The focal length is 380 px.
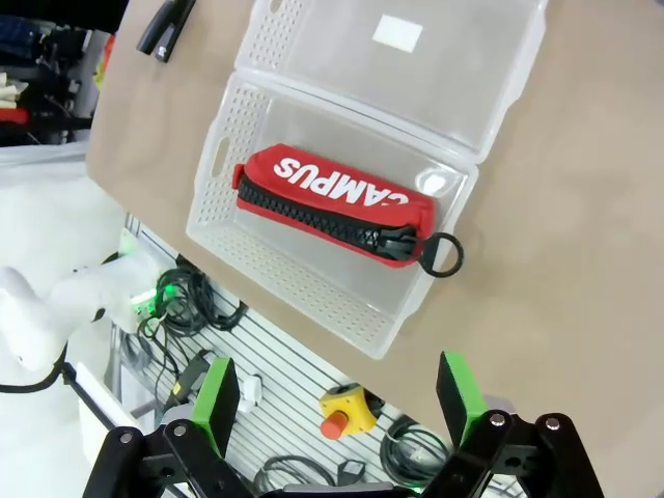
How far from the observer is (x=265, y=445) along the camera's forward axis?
0.761m

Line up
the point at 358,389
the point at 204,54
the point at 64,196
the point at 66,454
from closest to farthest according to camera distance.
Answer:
the point at 204,54
the point at 358,389
the point at 64,196
the point at 66,454

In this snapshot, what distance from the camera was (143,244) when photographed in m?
0.826

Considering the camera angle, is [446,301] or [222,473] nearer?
[222,473]

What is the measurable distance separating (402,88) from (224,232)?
0.936 ft

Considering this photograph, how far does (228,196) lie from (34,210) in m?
1.502

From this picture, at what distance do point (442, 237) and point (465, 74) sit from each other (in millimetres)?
179

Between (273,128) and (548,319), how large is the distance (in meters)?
0.396

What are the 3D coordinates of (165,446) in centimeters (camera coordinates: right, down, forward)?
(-4.7, 5.3, 8.8)

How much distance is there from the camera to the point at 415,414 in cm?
44.5

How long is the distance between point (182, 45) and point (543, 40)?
0.510m

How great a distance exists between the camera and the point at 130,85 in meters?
0.570

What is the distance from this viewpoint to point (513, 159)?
344 mm

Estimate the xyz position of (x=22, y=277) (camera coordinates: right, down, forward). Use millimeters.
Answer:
(-600, 46, 548)

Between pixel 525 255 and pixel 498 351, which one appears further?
pixel 498 351

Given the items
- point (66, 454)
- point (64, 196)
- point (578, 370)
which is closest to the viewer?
point (578, 370)

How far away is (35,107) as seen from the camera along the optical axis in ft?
5.544

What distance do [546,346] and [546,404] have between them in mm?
77

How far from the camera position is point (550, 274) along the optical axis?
0.347 meters

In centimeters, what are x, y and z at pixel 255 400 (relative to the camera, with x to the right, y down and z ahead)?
(-15.6, 29.7, 71.0)

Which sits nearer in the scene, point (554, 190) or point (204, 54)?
point (554, 190)

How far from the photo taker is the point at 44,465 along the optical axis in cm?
163.4

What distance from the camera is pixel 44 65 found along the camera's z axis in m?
1.799
